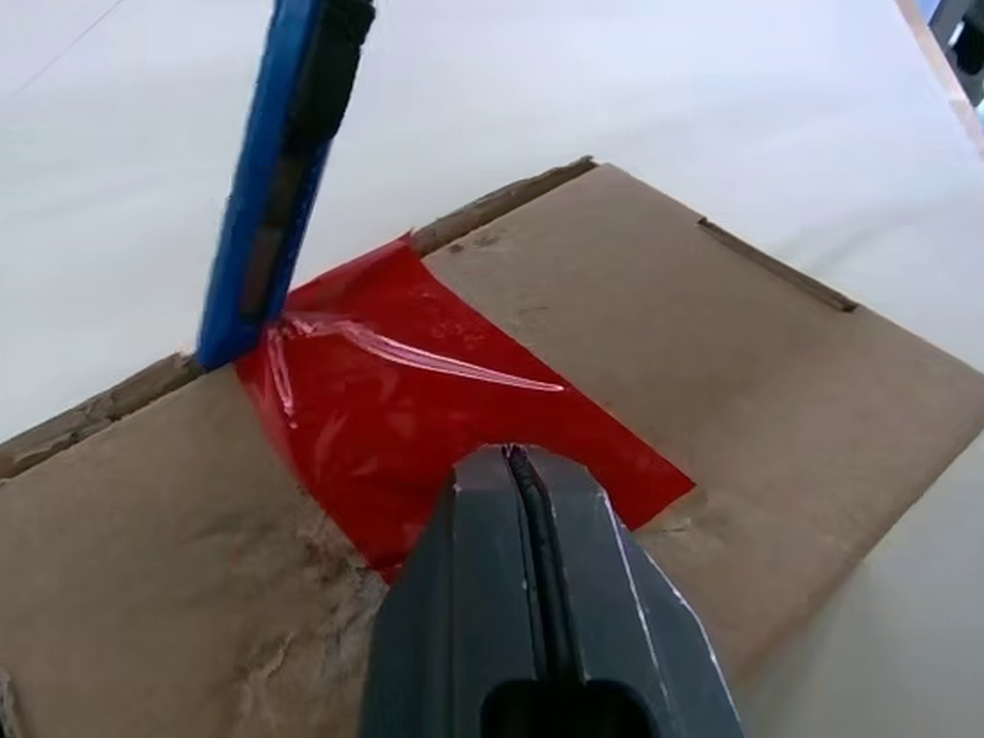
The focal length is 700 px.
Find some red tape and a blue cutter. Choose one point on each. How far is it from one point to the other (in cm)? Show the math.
Red tape: at (381, 379), depth ≈ 12.1 cm
Blue cutter: at (314, 41), depth ≈ 9.2 cm
Difference in the image plane ≈ 4.3 cm
Depth difference = 12.1 − 9.2 = 2.9 cm
Total distance = √(difference in the image plane² + depth difference²) = √(4.3² + 2.9²) = 5.2 cm
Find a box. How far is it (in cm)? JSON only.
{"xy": [152, 607], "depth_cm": 9.9}
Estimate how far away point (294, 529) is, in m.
0.11
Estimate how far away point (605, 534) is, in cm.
6.9
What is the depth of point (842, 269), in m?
0.25
